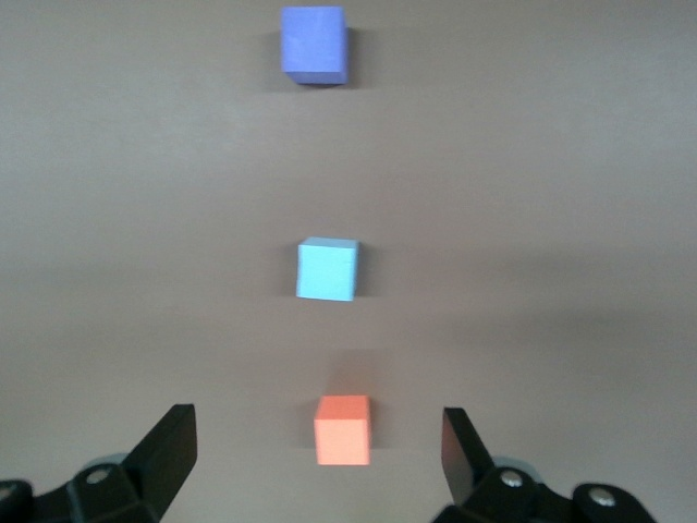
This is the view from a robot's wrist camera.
I'm trying to tell which is farther from the camera, the spot at <333, 244> or the spot at <155, 412>. the spot at <155, 412>
What's the distance from my viewpoint to the spot at <178, 126>? 50.5 centimeters
quick q: the spot at <71, 140> farther from cam than the spot at <463, 488>? (Y/N) Y
Please report the distance between the lens and the spot at <381, 226>. 51.5 centimeters
What depth does the camera see the spot at <414, 327> at? 54.0 centimeters
How far from the spot at <71, 140> is the spot at <463, 488>? 58.9 centimeters
